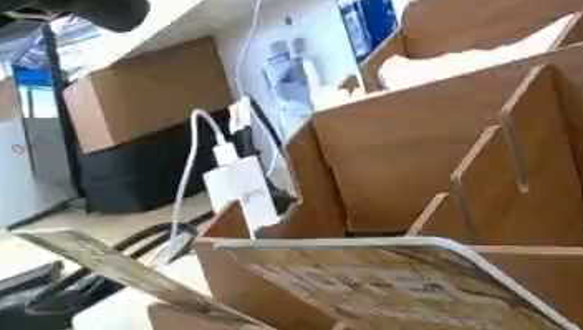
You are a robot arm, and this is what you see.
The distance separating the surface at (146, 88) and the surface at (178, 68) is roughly 0.059 meters.
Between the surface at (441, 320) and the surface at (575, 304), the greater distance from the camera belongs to the surface at (575, 304).
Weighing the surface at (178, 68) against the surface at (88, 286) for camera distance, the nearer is the surface at (88, 286).
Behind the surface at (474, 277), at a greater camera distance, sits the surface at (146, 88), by 0.981 meters.
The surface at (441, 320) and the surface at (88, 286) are 0.444 meters apart.
